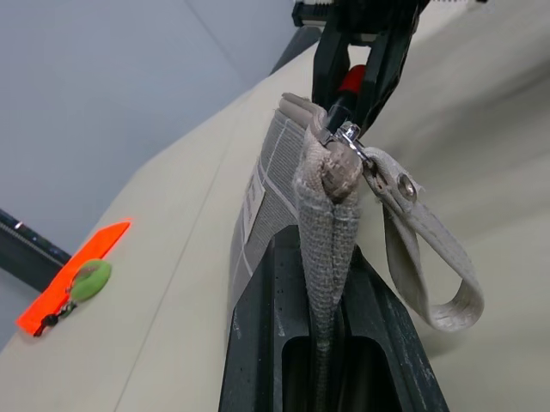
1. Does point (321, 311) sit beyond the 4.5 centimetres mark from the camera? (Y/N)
Y
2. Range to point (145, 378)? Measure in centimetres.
It's about 24.4 centimetres away.
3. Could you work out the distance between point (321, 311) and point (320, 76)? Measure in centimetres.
It comes to 15.0 centimetres.
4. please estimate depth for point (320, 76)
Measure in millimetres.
Its depth is about 182 millimetres.
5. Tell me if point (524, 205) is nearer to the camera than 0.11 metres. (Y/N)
N
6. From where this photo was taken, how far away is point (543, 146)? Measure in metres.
It's about 0.165 metres away.
